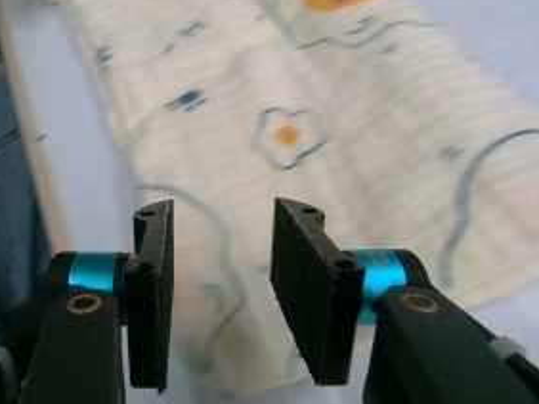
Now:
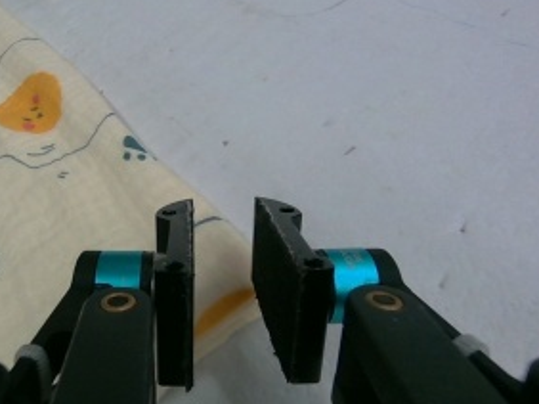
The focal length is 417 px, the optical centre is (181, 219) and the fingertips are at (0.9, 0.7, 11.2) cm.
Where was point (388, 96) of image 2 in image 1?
out of view
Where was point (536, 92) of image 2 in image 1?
out of view
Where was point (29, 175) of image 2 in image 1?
[348, 55]
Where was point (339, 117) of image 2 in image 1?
out of view
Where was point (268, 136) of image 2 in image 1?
out of view
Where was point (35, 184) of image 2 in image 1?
[356, 64]
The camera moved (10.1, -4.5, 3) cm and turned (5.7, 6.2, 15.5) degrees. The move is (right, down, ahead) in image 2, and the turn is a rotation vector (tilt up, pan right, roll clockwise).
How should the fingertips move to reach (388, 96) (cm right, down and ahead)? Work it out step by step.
Same point in image 1: out of view, so can't triangulate
Depth ≈ 15.1 cm
Right of the camera = (x − centre x) × depth ÷ focal length = (388 − 181) × 15.1 ÷ 417 = 7.5 cm
Down from the camera = (y − centre y) × depth ÷ focal length = (96 − 219) × 15.1 ÷ 417 = -4.5 cm
From the fingertips = (right, down, depth) − fingertips = (7.5, -4.5, 15.1) − (0.9, 0.7, 11.2) = (6.6, -5.2, 3.9) cm
Between the fingers? no
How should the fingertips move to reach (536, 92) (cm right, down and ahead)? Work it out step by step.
Same point in image 1: out of view, so can't triangulate
Depth ≈ 13.8 cm
Right of the camera ≈ 11.9 cm
Down from the camera ≈ -4.2 cm
From the fingertips = (right, down, depth) − fingertips = (11.9, -4.2, 13.8) − (0.9, 0.7, 11.2) = (11.0, -4.9, 2.6) cm
Between the fingers? no
